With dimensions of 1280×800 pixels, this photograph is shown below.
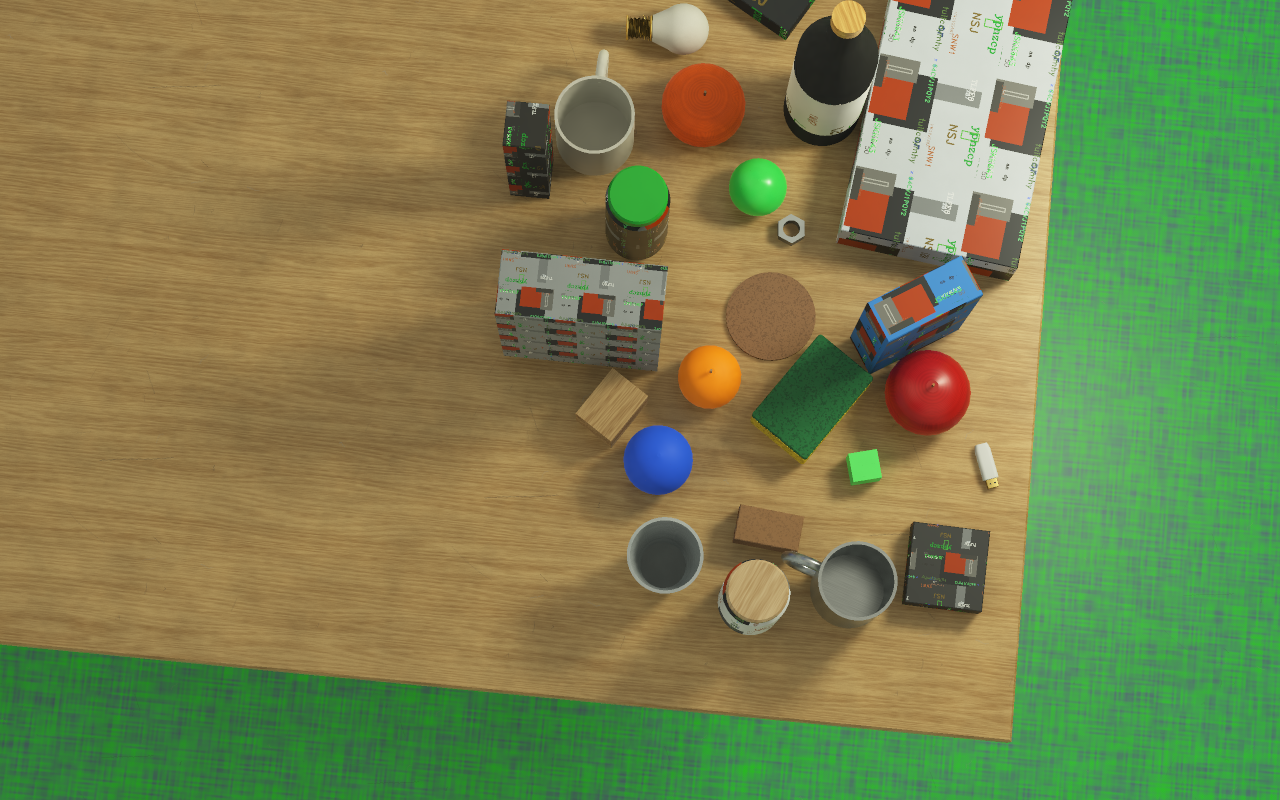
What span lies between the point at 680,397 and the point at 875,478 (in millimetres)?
206

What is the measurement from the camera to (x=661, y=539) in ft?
8.224

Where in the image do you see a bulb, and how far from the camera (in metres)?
[672,29], 2.558 metres

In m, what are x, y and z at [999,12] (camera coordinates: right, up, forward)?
(0.352, 0.379, 2.553)

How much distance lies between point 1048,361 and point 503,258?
4.167 feet

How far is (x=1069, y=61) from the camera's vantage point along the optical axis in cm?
349.9

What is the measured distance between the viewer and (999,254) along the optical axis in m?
2.514

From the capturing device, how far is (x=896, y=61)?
2544 millimetres

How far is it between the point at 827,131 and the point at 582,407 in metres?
0.360

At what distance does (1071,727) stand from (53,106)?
154.7cm

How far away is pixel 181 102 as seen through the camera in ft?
8.494

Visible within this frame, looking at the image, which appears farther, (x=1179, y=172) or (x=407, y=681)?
(x=1179, y=172)

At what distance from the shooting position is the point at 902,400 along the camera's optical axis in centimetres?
248.3

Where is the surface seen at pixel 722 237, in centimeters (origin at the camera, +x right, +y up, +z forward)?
(8.1, 16.0, 257.3)

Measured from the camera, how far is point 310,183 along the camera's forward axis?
2.577 metres

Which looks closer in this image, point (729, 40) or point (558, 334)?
point (558, 334)

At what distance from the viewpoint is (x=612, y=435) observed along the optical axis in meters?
2.496
